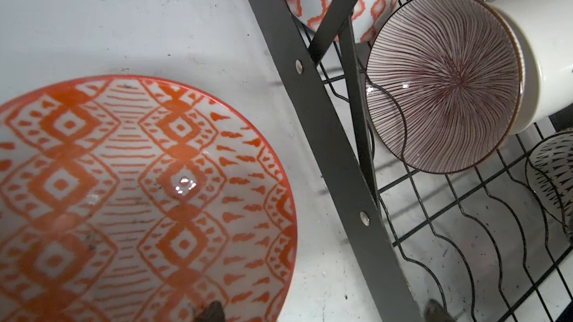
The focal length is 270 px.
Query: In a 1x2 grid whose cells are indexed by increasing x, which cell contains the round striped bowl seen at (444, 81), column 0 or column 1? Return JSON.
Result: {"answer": "column 1"}
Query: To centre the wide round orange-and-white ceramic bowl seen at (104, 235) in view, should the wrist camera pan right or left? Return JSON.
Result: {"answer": "left"}
